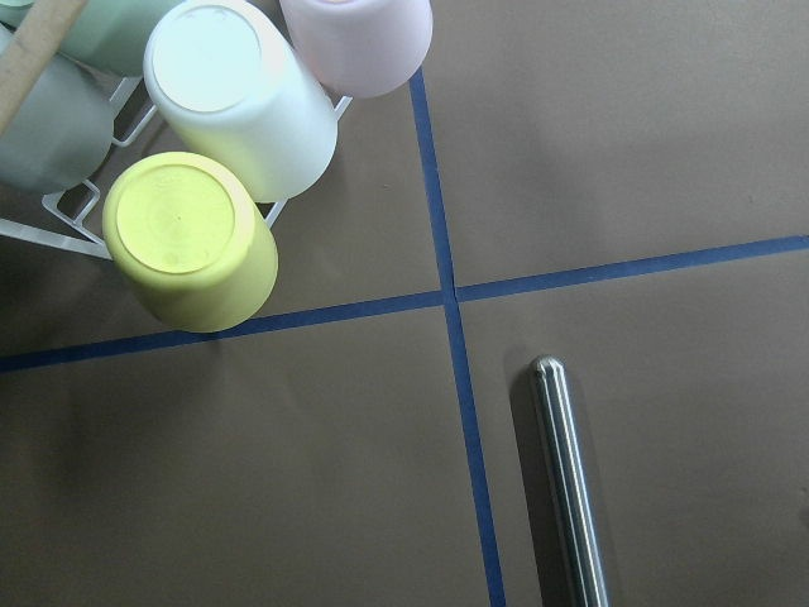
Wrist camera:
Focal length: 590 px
the cup near (190,239) broader than 0.04 m
Answer: yes
